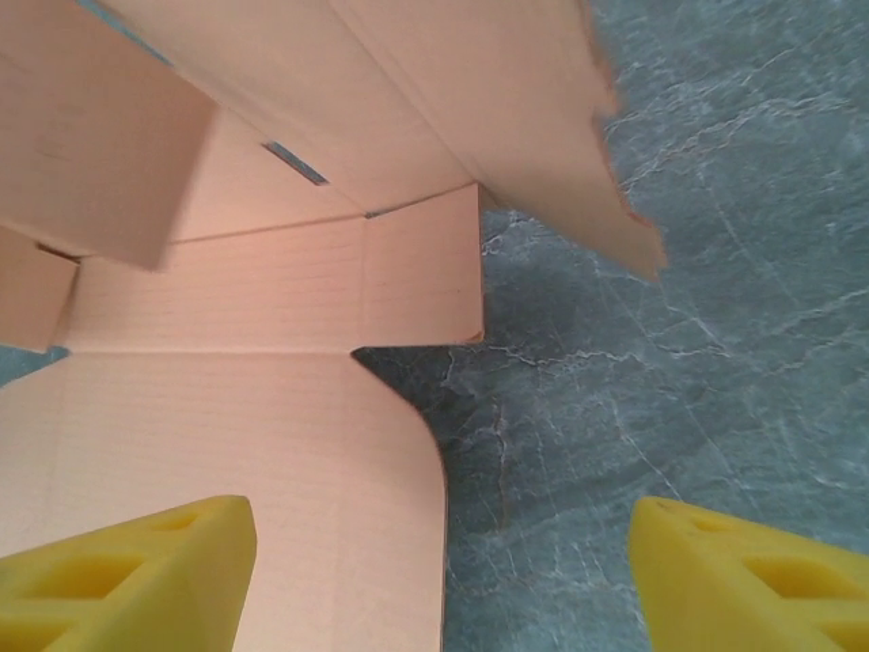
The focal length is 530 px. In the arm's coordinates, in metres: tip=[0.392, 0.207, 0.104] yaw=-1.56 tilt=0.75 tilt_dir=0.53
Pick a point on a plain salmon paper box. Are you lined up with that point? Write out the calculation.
Plain salmon paper box: pixel (209, 379)
Where the gripper would land if lowered straight down: (553, 474)
Error right in the image ≈ -0.097 m
Error up in the image ≈ 0.030 m
Image right, in the arm's axes = (cos(yaw), sin(yaw)) = (cos(-1.56), sin(-1.56)) = (0.011, -1.000)
Image up, in the arm's axes = (-sin(yaw), cos(yaw)) = (1.000, 0.011)
Move = error right × image right + error up × image up = -0.097 × (0.011, -1.000) + 0.030 × (1.000, 0.011) = (0.029, 0.097) m
Goal = tip + move = (0.392, 0.207) + (0.029, 0.097) = (0.421, 0.304) m
Length of the move = √(0.029² + 0.097²) = 0.101 m
Lined up (within 0.02 m)? 0.101 ≥ 0.02, so no
